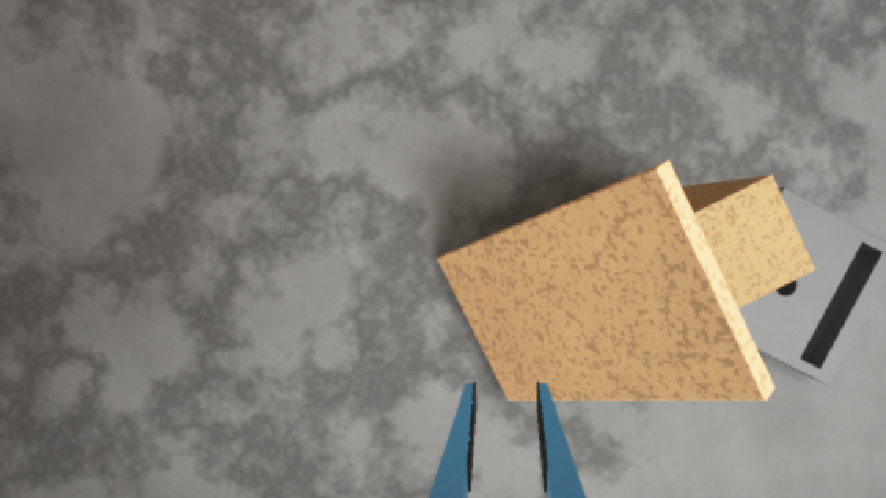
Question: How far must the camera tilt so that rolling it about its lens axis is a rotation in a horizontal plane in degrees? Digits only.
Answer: 5

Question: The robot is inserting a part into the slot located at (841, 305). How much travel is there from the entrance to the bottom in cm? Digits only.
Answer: 1.5

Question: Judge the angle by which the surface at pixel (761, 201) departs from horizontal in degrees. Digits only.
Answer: 0

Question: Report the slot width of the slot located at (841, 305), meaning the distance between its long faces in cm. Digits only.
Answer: 1.6

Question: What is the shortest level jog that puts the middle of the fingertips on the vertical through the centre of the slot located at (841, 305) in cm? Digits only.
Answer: 23.8

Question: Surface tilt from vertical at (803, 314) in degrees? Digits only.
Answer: 90

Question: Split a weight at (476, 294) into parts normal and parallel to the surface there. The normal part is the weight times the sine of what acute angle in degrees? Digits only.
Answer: 38

